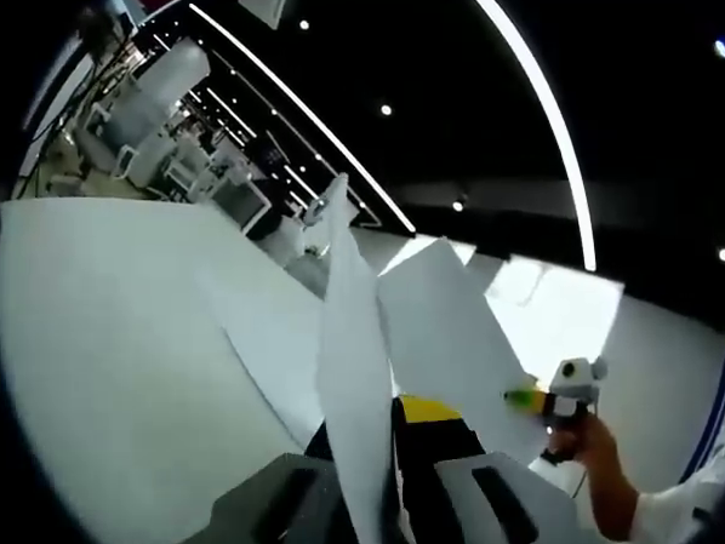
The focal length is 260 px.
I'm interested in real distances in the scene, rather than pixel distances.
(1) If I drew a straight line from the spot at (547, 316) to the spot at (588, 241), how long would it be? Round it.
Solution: Approximately 1.0 m
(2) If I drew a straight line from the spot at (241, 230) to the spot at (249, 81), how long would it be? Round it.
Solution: Approximately 4.4 m
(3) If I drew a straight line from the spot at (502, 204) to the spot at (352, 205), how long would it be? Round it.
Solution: Approximately 4.0 m
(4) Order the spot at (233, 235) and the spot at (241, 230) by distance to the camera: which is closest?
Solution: The spot at (233, 235)
